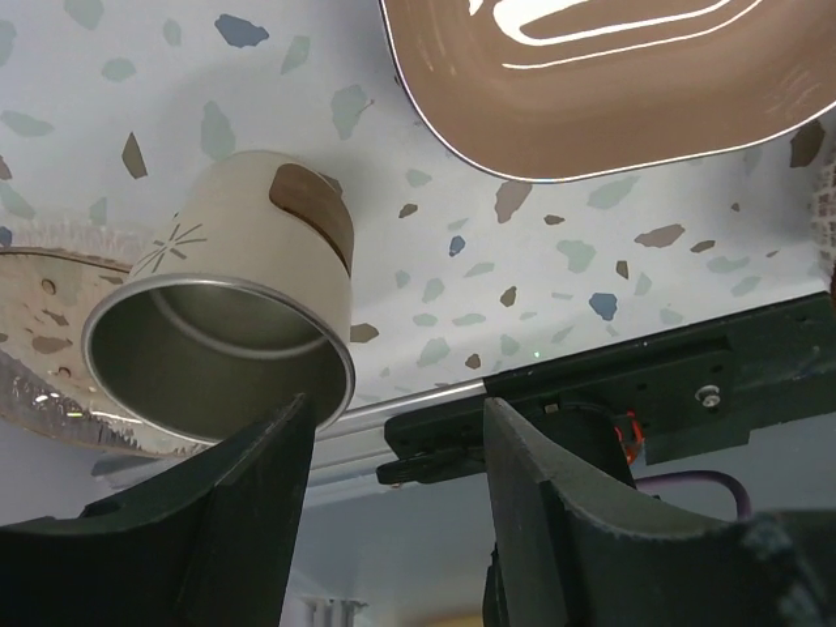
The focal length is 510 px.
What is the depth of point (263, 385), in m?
0.19
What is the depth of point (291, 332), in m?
0.20
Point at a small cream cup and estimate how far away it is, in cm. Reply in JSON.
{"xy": [227, 320], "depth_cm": 19.4}
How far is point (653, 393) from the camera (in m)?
0.30
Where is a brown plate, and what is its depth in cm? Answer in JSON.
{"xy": [541, 90], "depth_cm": 15.9}
